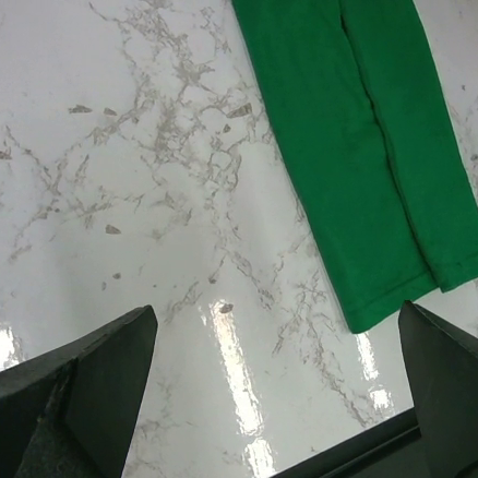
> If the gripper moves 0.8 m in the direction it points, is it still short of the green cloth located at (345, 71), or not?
No.
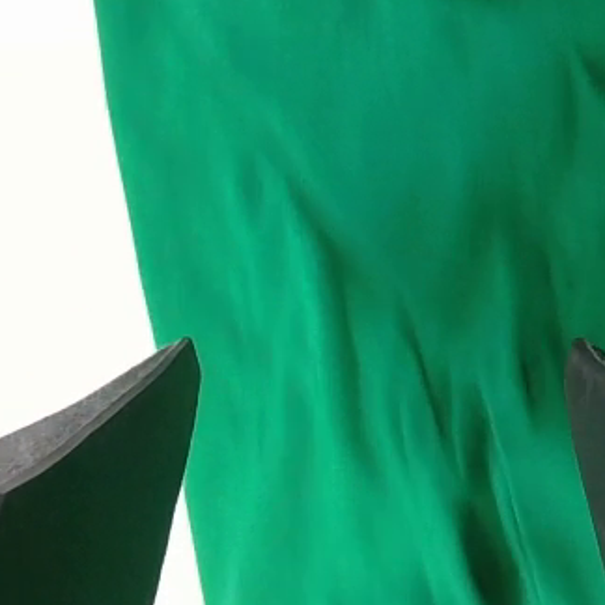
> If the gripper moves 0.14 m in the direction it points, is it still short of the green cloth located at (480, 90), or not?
No.
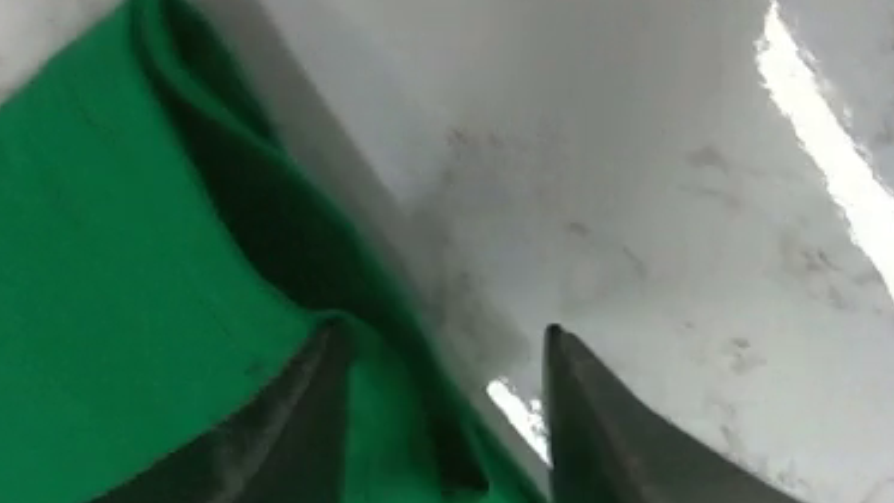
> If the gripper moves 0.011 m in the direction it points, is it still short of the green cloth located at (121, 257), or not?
Yes.
